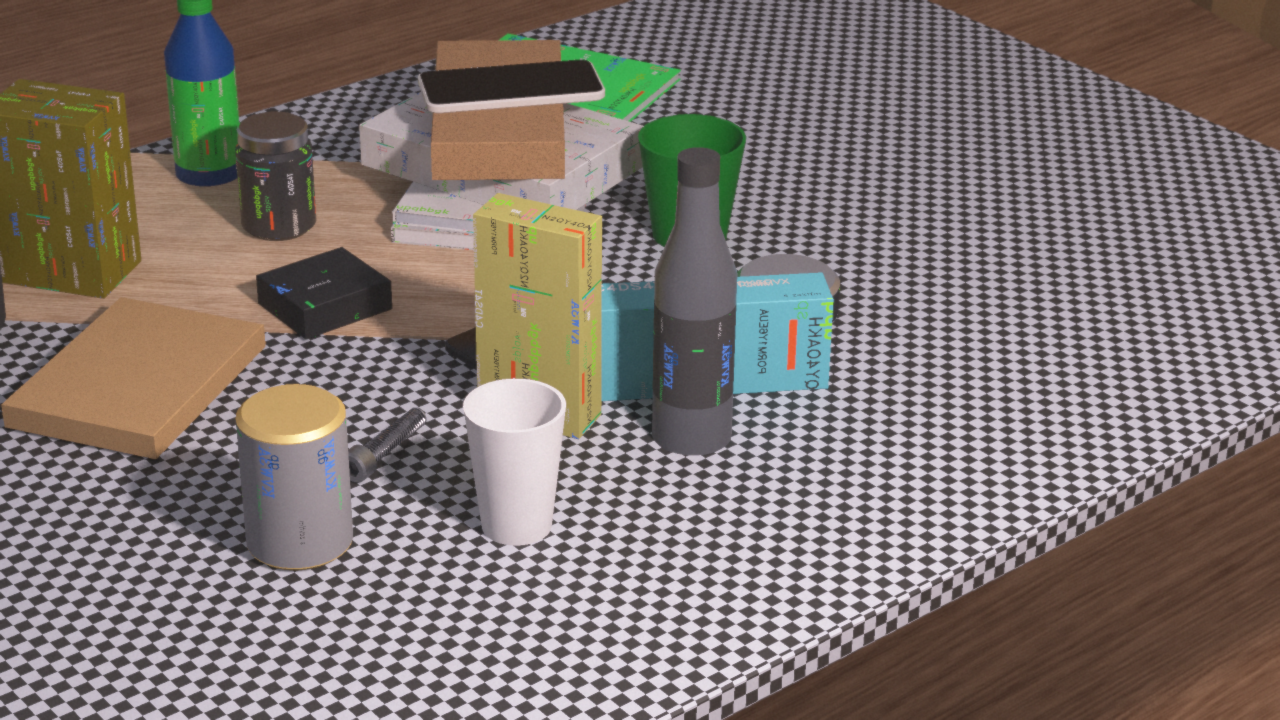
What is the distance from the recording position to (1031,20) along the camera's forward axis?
4.419m

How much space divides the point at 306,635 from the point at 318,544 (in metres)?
0.077

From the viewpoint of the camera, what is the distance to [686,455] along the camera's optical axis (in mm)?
1806

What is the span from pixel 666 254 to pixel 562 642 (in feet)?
0.998

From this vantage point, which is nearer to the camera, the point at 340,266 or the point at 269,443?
the point at 269,443

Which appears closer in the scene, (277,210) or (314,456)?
(314,456)

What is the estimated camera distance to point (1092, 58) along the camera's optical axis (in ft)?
14.020

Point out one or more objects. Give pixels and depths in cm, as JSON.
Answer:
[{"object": "phone", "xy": [510, 86], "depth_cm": 210.0}, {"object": "jar", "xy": [275, 176], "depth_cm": 204.9}]

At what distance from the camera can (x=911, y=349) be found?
6.381ft

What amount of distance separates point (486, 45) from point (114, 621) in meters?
0.765

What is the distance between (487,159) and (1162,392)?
58.4 cm

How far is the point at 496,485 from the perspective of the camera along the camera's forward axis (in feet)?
5.493

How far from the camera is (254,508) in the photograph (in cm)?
165.5

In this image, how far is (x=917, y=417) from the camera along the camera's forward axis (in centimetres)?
185.6

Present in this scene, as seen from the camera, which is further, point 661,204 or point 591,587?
point 661,204

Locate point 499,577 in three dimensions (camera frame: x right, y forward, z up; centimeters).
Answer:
(-9.6, 167.0, -14.9)

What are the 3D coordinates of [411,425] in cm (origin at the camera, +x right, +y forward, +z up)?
(-17.0, 180.8, -4.9)

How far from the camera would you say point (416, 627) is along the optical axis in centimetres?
162.0
